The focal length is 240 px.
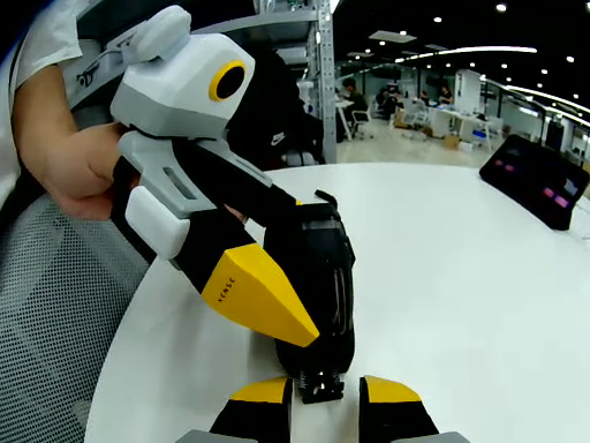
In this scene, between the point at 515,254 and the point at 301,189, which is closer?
the point at 515,254

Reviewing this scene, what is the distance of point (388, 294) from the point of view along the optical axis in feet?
0.631

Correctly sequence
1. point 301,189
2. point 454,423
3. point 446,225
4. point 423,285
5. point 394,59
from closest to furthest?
point 454,423, point 423,285, point 446,225, point 301,189, point 394,59

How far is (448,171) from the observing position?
0.455 m

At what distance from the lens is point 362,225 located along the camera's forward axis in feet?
0.966

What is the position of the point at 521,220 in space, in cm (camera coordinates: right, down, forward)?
(34.9, -1.7, 26.0)

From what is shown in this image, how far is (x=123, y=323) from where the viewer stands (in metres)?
0.191

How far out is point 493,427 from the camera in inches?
2.70

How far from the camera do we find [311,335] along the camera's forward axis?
0.302 ft

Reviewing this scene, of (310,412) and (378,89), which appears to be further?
(378,89)

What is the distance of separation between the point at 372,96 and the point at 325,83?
4971mm

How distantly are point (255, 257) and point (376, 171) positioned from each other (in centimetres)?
43.1

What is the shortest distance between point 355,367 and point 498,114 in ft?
19.920

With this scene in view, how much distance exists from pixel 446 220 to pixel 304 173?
29.3cm

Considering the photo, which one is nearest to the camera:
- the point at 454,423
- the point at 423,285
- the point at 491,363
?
the point at 454,423

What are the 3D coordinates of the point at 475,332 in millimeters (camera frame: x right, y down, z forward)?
(139, 83, 137)

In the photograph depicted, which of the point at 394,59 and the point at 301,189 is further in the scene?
the point at 394,59

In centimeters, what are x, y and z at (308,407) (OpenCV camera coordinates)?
(0.5, 11.1, 11.6)

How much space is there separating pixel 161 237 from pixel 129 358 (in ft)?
0.476

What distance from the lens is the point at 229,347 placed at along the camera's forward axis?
0.156 meters

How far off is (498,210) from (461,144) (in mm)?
3836

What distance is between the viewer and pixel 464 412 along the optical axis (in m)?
0.087

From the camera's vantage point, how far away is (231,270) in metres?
0.089
